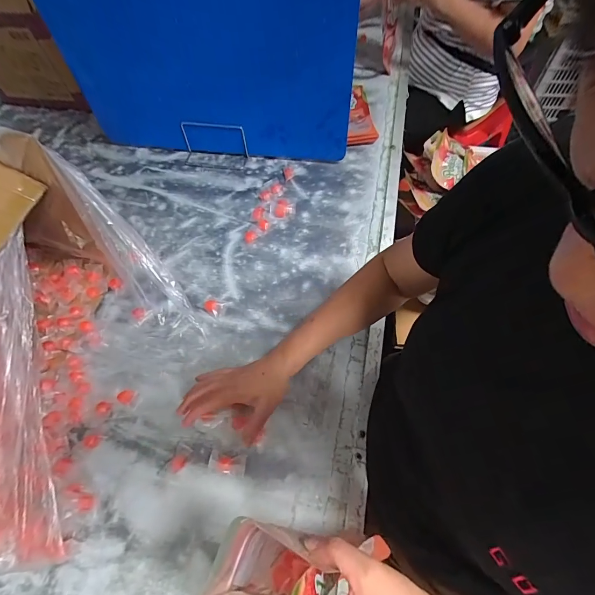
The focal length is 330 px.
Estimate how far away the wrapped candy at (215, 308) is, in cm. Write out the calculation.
Edge pixels: (203, 307), (224, 307)
Physical size ≈ 3.8 cm
Size in the image = 224 - 203 = 21 px
Depth = focal length × physical size / size in the image = 330 × 3.8 / 21 = 59.7 cm
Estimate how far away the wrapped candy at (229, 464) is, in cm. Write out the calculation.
Edge pixels: (208, 459), (245, 466)
Physical size ≈ 5.4 cm
Size in the image = √((245 - 208)² + (466 - 459)²) = 38 px
Depth = focal length × physical size / size in the image = 330 × 5.4 / 38 = 46.9 cm
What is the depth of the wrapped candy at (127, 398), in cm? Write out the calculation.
Edge pixels: (116, 396), (136, 396)
Physical size ≈ 3.1 cm
Size in the image = 136 - 116 = 20 px
Depth = focal length × physical size / size in the image = 330 × 3.1 / 20 = 51.1 cm
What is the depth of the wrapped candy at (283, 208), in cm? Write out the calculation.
Edge pixels: (270, 208), (293, 208)
Physical size ≈ 4.9 cm
Size in the image = 293 - 270 = 23 px
Depth = focal length × physical size / size in the image = 330 × 4.9 / 23 = 70.3 cm
